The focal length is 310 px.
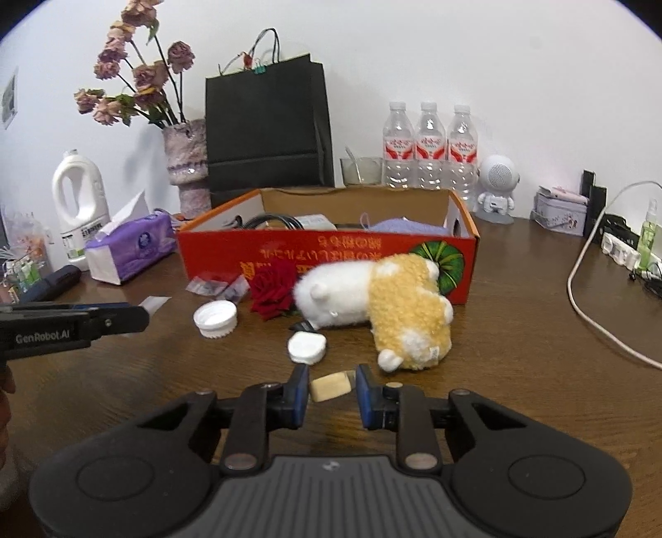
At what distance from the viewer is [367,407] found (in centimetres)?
9.6

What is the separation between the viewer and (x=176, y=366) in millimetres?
231

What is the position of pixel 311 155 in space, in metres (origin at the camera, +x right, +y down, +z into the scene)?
(-0.039, -0.264, 0.525)

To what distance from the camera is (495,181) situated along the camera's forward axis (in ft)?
1.615

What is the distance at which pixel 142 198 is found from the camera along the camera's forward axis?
1.391 feet

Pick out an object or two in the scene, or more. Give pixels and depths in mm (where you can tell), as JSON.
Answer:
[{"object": "small tan block", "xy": [331, 386]}, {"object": "white case", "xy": [307, 348], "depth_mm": 227}, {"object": "speaker", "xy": [497, 186], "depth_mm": 500}, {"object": "white bottle cap", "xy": [216, 320], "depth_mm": 261}]

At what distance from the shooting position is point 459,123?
487 mm

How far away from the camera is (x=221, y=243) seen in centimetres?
31.2

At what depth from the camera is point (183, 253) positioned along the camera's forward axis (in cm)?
33.6

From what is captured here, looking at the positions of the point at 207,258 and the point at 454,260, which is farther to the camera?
the point at 207,258

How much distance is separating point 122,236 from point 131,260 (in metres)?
0.040

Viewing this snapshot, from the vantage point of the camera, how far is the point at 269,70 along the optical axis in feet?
1.540

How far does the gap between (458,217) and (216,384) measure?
332 mm

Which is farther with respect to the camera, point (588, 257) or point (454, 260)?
point (588, 257)

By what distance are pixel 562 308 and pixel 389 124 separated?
1.515 feet

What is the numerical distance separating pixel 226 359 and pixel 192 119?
719 mm

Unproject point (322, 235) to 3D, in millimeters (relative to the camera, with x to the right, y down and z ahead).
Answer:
(-9, -58, 281)
